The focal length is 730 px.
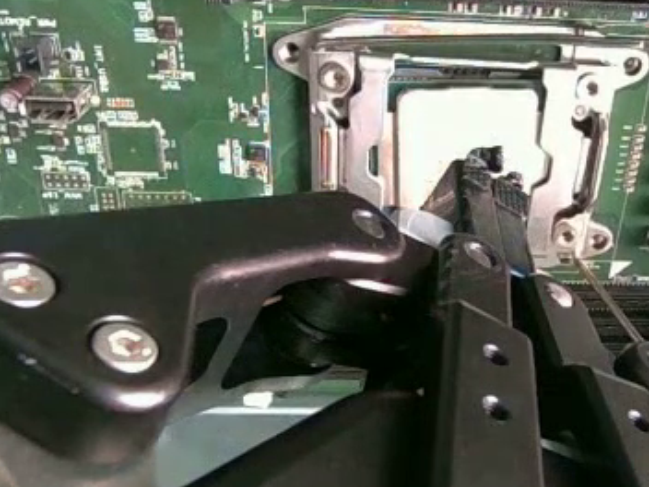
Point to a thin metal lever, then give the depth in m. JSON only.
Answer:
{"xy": [603, 294], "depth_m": 0.227}

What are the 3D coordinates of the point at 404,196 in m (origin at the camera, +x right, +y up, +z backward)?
(0.023, 0.014, -0.209)

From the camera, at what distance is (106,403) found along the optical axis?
0.071 meters

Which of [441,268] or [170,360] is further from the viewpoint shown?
[441,268]

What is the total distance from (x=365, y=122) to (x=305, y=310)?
98 millimetres

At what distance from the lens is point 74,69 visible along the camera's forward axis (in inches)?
8.09

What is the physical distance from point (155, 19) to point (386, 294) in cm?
11.9

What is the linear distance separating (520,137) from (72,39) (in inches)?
4.83

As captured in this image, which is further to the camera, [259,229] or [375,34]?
[375,34]

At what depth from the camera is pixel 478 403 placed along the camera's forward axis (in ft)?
0.269

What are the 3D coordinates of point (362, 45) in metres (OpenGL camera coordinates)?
(0.010, 0.052, -0.192)

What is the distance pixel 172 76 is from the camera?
205 mm

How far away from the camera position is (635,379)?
4.22 inches

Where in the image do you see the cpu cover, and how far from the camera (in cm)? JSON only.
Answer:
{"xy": [342, 111], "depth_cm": 20.4}

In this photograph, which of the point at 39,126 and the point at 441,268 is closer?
the point at 441,268

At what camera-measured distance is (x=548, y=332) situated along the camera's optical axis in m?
0.108

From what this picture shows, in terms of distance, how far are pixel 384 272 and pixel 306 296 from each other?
13mm

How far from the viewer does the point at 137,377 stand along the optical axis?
0.073 m

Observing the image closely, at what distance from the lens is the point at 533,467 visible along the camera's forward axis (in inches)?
2.95
